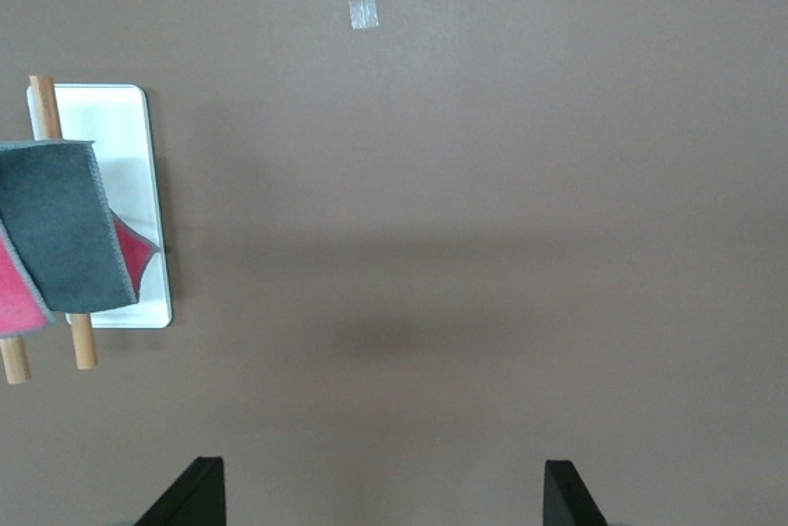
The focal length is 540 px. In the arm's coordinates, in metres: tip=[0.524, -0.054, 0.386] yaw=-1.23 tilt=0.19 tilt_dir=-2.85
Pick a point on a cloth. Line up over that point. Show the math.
Cloth: at (55, 223)
Going straight down, the gripper lands at: (413, 219)
Error right in the picture ≈ -0.266 m
Error up in the picture ≈ 0.028 m
Picture right, in the arm's axes = (cos(yaw), sin(yaw)) = (cos(-1.23), sin(-1.23)) = (0.334, -0.942)
Picture up, in the arm's axes = (-sin(yaw), cos(yaw)) = (0.942, 0.334)
Move = error right × picture right + error up × picture up = -0.266 × (0.334, -0.942) + 0.028 × (0.942, 0.334) = (-0.062, 0.260) m
Target = tip + move = (0.524, -0.054) + (-0.062, 0.260) = (0.462, 0.206) m
Distance to move = √((-0.062)² + 0.260²) = 0.267 m
Already lined up (within 0.02 m)? 0.267 ≥ 0.02, so no
